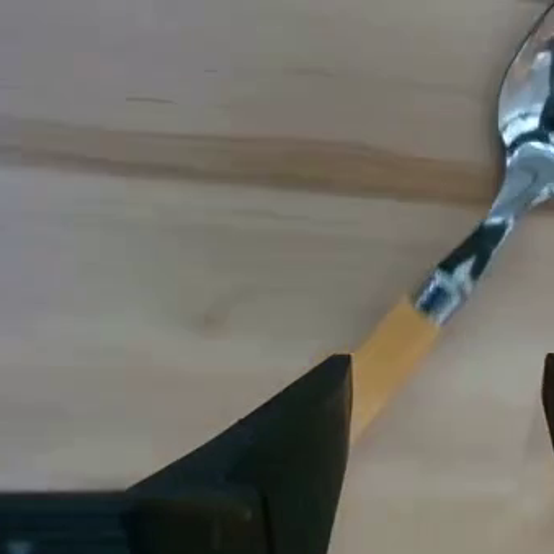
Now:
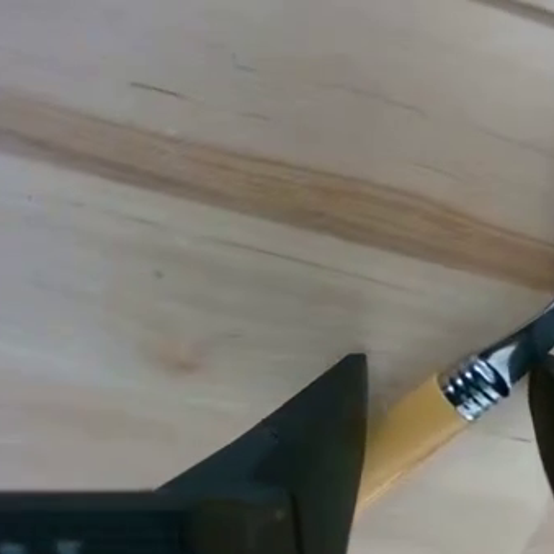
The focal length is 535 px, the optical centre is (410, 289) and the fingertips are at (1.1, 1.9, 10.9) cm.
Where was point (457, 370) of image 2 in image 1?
[423, 284]
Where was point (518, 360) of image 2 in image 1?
[474, 265]
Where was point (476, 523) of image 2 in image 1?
[475, 427]
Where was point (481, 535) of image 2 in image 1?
[482, 438]
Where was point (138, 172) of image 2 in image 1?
[150, 167]
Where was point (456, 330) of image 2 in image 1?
[416, 252]
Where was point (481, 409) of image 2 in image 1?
[449, 313]
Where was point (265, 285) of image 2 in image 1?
[262, 243]
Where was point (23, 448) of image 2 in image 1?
[96, 412]
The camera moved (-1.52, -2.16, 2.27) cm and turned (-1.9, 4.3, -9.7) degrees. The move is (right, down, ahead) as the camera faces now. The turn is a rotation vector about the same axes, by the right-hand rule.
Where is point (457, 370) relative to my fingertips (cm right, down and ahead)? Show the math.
Match in image 1: (423, 284)
Lens distortion: small
Corrected for the turn = (423, 284) rotated by (1.9, -4.3, 9.7) degrees = (385, 265)
Parallax in y = 265 − 370 = -105 px
Pixels from centre = 265 − 289 = -24 px
Depth = (focal length × move down − pixels from centre × move ahead) / parallax = (535 × (-2.16) − (-24) × 2.27) / (-105) = (-1155.6 − (-54.48)) / (-105) = -1101.12 / (-105) = 10.5 cm
Right of the camera = (x − centre x) × depth / focal length = (457 − 410) × 10.5 / 535 = 0.9 cm
Down from the camera = (y − centre y) × depth / focal length = (370 − 289) × 10.5 / 535 = 1.6 cm
Offset = (right, down, depth) − fingertips = (0.9, 1.6, 10.5) − (1.1, 1.9, 10.9) = (-0.2, -0.3, -0.4) cm
If I closed now, would that point be between the fingertips? yes
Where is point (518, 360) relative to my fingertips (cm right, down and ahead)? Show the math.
Match in image 1: (474, 265)
Lens distortion: small
Corrected for the turn = (474, 265) rotated by (1.9, -4.3, 9.7) degrees = (438, 255)
Parallax in y = 255 − 360 = -105 px
Pixels from centre = 255 − 289 = -34 px
Depth = (focal length × move down − pixels from centre × move ahead) / parallax = (535 × (-2.16) − (-34) × 2.27) / (-105) = (-1155.6 − (-77.18)) / (-105) = -1078.42 / (-105) = 10.3 cm
Right of the camera = (x − centre x) × depth / focal length = (518 − 410) × 10.3 / 535 = 2.1 cm
Down from the camera = (y − centre y) × depth / focal length = (360 − 289) × 10.3 / 535 = 1.4 cm
Offset = (right, down, depth) − fingertips = (2.1, 1.4, 10.3) − (1.1, 1.9, 10.9) = (1.0, -0.5, -0.6) cm
If I closed now, would that point be between the fingertips? yes
